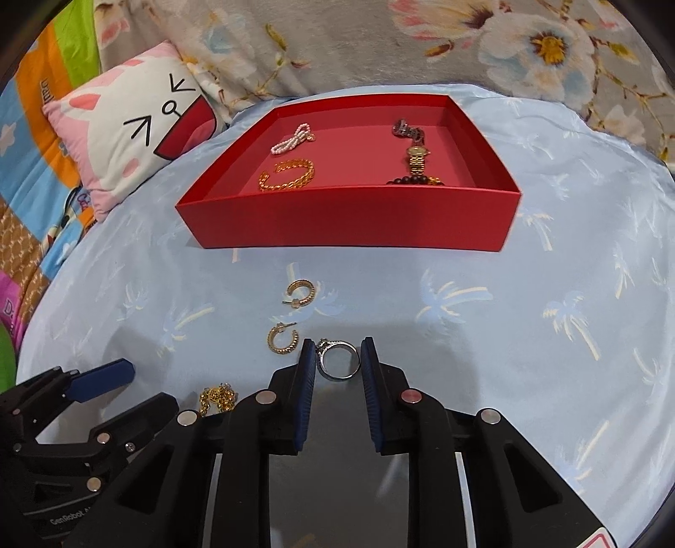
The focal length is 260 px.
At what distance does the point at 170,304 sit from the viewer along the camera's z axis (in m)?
0.17

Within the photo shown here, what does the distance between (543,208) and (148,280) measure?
1.207 feet

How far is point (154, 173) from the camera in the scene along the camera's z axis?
0.40 metres

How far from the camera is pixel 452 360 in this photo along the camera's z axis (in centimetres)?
12.1

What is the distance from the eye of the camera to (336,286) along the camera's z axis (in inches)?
6.33

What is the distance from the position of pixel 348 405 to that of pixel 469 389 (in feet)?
0.20

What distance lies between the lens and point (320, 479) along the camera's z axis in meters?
0.10

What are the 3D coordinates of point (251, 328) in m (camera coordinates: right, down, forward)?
(-0.054, 0.027, 0.151)

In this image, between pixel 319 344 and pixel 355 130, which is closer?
pixel 319 344

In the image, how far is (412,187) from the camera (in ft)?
0.43

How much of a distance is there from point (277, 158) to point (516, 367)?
31.6cm

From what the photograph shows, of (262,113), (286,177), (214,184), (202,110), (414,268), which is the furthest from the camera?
(202,110)

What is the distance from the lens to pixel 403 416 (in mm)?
73

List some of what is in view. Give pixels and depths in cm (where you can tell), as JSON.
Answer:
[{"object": "gold watch", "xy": [417, 162], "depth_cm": 21.8}, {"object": "cat-face pillow", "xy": [126, 143]}, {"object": "gold bracelet", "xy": [287, 174]}, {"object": "red tray", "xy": [350, 219], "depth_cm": 15.8}, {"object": "gold chain", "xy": [217, 397]}, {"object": "silver ring", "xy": [338, 359]}]

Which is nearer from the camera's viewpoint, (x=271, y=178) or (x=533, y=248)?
(x=533, y=248)

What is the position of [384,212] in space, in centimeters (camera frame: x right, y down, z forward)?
(2.7, -4.2, 14.9)

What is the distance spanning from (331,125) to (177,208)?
24.9 centimetres

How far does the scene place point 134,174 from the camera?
0.36 m
